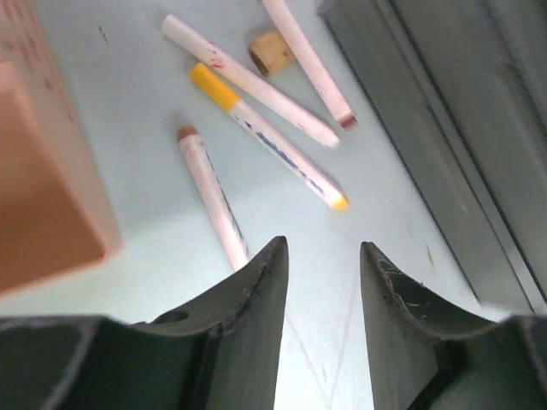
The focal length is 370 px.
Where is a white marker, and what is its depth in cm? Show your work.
Pixel: (194, 43)
Edge pixels: (163, 22), (338, 144)
Apparent span = √((338 - 163)² + (144 - 22)²) = 213 px
Real span ≈ 12.3 cm
Distance = focal length × real span / apparent span = 370 × 12.3 / 213 = 21.4 cm
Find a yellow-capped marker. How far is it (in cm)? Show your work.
Pixel: (204, 79)
Edge pixels: (193, 68), (346, 207)
Apparent span = √((346 - 193)² + (207 - 68)²) = 207 px
Real span ≈ 12.4 cm
Distance = focal length × real span / apparent span = 370 × 12.4 / 207 = 22.2 cm
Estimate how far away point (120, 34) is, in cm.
20.3
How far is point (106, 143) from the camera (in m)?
0.20
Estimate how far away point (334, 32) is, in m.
0.24
